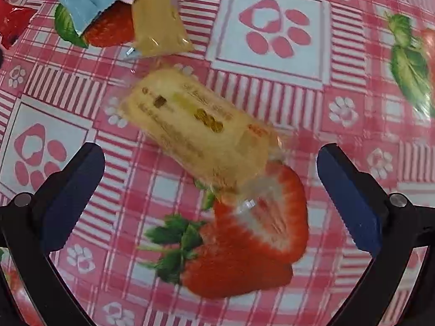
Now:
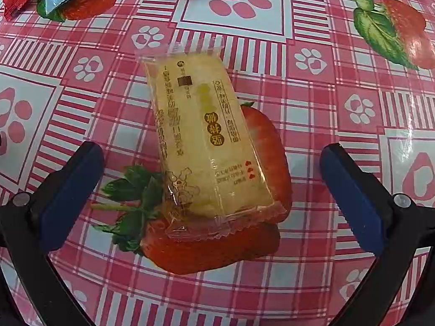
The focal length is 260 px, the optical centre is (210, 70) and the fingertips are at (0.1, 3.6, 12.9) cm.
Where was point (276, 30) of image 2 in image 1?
[314, 73]
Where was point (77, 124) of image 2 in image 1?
[115, 172]
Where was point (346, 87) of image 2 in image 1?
[371, 141]
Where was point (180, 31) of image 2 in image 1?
[215, 73]
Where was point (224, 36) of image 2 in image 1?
[260, 81]
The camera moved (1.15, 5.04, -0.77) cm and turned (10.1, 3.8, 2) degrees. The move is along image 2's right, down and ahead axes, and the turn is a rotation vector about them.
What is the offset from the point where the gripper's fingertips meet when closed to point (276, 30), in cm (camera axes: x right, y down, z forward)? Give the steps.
Match in image 1: (314, 73)
Lens distortion: small
Corrected for the turn = (314, 73) rotated by (-10.1, -3.8, -2) degrees = (297, 115)
Disparity in y = 115 - 30 = 85 px
Pixels from centre = 115 - 70 = 45 px
Depth = (focal length * move down - pixels from centre * move ahead) / disparity = (260 * 5.04 - 45 * (-0.77)) / 85 = (1310.4 - (-34.65)) / 85 = 1345.05 / 85 = 15.8 cm
Right of the camera ≈ 4.2 cm
Down from the camera ≈ -2.5 cm
From the fingertips = (right, down, depth) - fingertips = (4.2, -2.5, 15.8) - (0.1, 3.6, 12.9) = (4.1, -6.1, 2.9) cm
Between the fingers? no
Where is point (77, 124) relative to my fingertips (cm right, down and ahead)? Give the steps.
Match in image 1: (115, 172)
Lens distortion: large, but it mostly cancels out here
Corrected for the turn = (115, 172) rotated by (-10.1, -3.8, -2) degrees = (90, 238)
Disparity in y = 238 - 124 = 114 px
Pixels from centre = 238 - 70 = 168 px
Depth = (focal length * move down - pixels from centre * move ahead) / disparity = (260 * 5.04 - 168 * (-0.77)) / 114 = (1310.4 - (-129.36)) / 114 = 1439.76 / 114 = 12.6 cm
Right of the camera ≈ -7.2 cm
Down from the camera ≈ 2.9 cm
From the fingertips = (right, down, depth) - fingertips = (-7.2, 2.9, 12.6) - (0.1, 3.6, 12.9) = (-7.3, -0.7, -0.3) cm
Between the fingers? no
